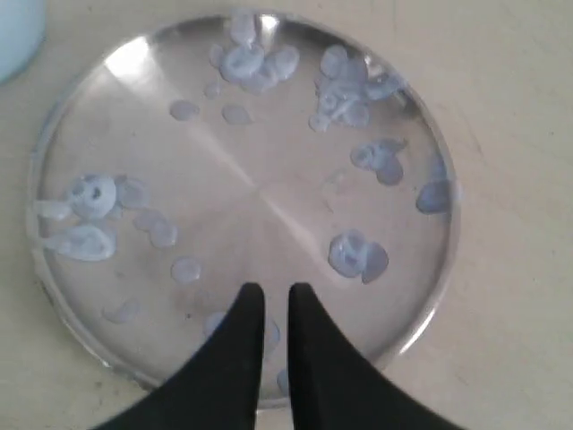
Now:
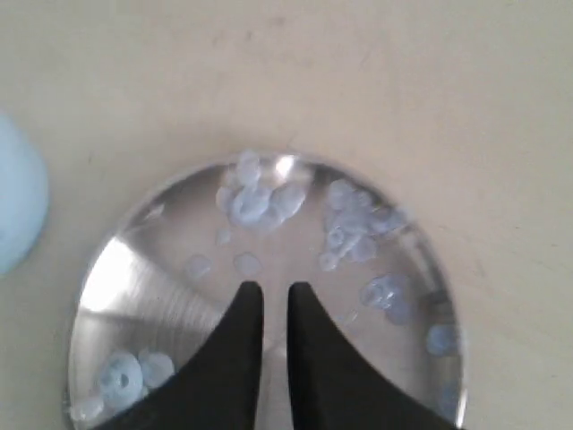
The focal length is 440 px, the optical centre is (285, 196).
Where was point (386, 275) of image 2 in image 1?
[378, 138]
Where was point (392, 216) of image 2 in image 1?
[387, 83]
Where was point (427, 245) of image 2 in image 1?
[422, 110]
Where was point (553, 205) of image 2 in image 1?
[554, 98]
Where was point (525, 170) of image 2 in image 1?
[526, 63]
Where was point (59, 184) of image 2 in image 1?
[54, 22]
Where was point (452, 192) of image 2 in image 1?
[451, 74]
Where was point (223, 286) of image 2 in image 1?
[210, 135]
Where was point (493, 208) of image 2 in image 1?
[492, 94]
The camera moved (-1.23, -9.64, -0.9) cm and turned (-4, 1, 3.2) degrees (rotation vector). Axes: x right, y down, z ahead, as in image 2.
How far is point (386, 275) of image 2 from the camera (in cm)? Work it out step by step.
Same point in image 1: (378, 138)
Lens distortion: small
With the camera's turn undone = (378, 138) rotated by (4, -1, -3.2) degrees = (367, 102)
Disparity in y = 102 - 275 = -173 px
Pixels from centre = 102 - 196 = -94 px
Depth = (focal length × move down - pixels from centre × move ahead) / disparity = (440 × (-9.64) - (-94) × (-0.9)) / (-173) = (-4241.6 - 84.6) / (-173) = -4326.2 / (-173) = 25.0 cm
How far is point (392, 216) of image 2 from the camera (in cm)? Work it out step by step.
Same point in image 1: (387, 83)
Lens distortion: small
With the camera's turn undone = (387, 83) rotated by (4, -1, -3.2) degrees = (374, 45)
Disparity in y = 45 - 216 = -171 px
Pixels from centre = 45 - 196 = -151 px
Depth = (focal length × move down - pixels from centre × move ahead) / disparity = (440 × (-9.64) - (-151) × (-0.9)) / (-171) = (-4241.6 - 135.9) / (-171) = -4377.5 / (-171) = 25.6 cm
